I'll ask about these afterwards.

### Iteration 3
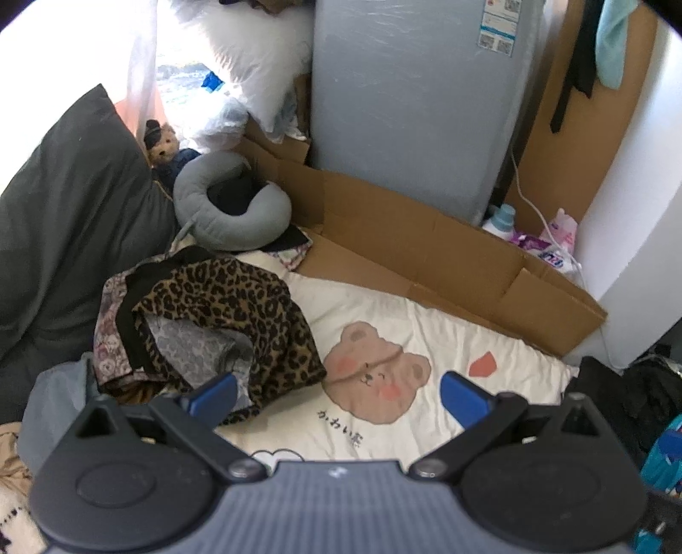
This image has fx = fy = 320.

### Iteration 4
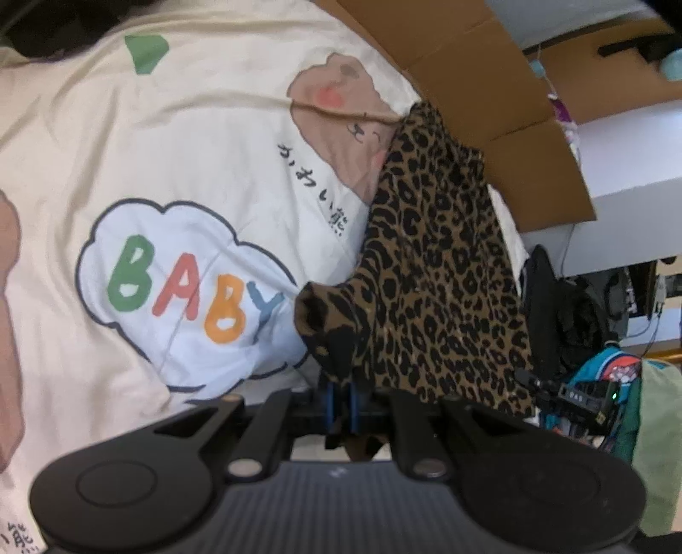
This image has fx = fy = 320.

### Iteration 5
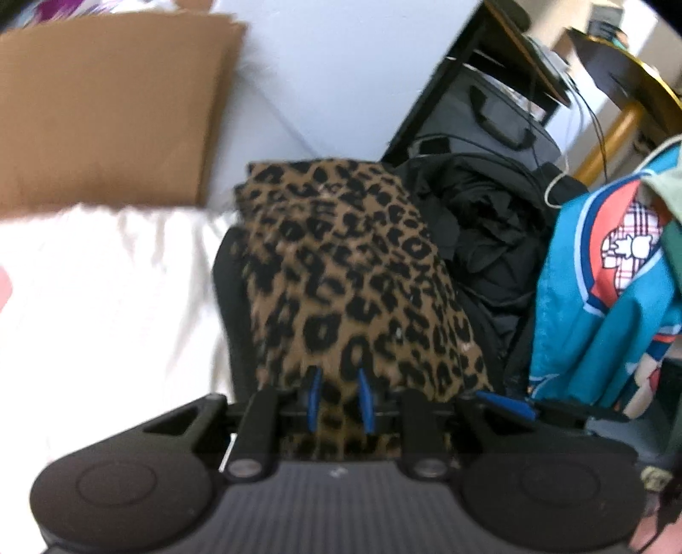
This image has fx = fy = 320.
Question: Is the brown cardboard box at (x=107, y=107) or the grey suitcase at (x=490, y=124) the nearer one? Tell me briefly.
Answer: The brown cardboard box.

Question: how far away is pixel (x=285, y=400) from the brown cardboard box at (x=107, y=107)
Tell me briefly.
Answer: Around 12.3 inches.

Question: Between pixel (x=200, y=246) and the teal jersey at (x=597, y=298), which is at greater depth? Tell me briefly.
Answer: My answer is pixel (x=200, y=246).

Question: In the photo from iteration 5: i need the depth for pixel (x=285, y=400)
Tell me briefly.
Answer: Looks like 4.1 inches.

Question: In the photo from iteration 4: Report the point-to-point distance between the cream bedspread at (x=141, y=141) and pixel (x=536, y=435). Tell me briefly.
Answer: approx 10.3 inches

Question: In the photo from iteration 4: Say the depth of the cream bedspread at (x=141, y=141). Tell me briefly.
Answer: It's roughly 6.8 inches from the lens.

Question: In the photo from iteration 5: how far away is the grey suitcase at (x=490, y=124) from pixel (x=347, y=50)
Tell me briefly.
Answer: Around 13.8 inches.

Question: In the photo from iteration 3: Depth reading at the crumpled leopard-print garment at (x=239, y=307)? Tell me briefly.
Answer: It's roughly 21.4 inches from the lens.

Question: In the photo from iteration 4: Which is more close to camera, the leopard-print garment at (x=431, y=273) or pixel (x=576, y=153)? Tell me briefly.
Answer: It's the leopard-print garment at (x=431, y=273).

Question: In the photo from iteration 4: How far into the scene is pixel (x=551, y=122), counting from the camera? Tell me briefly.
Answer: 16.7 inches, roughly.

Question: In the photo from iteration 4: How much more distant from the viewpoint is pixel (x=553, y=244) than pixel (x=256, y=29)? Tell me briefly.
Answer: 14.8 inches farther.

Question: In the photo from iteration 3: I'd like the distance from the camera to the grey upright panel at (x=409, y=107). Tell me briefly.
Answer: 20.4 inches, roughly.

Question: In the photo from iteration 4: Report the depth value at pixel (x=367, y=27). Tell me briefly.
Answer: It's roughly 17.8 inches from the lens.

